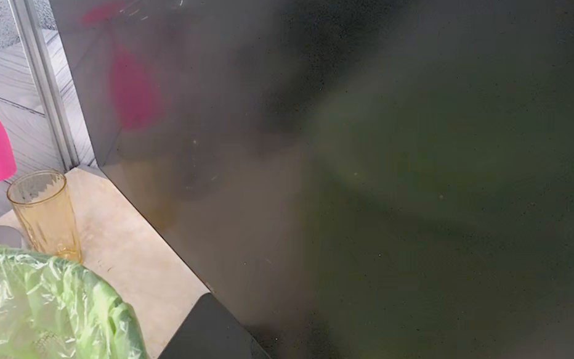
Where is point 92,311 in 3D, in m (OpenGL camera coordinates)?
(-0.107, -0.068, -0.207)

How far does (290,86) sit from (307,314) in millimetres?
114

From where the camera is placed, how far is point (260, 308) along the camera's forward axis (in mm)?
270

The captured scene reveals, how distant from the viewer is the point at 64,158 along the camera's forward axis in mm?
785

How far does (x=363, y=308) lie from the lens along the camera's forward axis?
0.190m

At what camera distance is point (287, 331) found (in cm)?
25.3

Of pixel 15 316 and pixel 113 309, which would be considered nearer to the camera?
pixel 113 309

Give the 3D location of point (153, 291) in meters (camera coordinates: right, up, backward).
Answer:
(-0.185, -0.145, -0.539)

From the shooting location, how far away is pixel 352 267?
7.44 inches

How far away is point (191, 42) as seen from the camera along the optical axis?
22.9 centimetres

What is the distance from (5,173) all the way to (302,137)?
54.2 cm

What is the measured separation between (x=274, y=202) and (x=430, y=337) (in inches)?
3.65

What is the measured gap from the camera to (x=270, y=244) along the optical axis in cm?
23.6

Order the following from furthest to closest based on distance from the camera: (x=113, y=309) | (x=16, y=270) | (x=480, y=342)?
(x=16, y=270), (x=113, y=309), (x=480, y=342)

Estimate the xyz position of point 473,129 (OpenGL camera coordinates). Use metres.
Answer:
(0.049, 0.011, -0.131)

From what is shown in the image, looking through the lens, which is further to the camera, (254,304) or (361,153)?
(254,304)

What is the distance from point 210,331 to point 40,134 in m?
0.541

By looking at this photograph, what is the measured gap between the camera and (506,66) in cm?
12.0

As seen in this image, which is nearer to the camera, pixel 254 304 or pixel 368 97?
pixel 368 97

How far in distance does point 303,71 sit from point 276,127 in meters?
0.031

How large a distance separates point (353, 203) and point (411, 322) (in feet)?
0.158

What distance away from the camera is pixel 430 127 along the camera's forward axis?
140 mm

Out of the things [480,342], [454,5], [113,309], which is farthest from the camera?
[113,309]
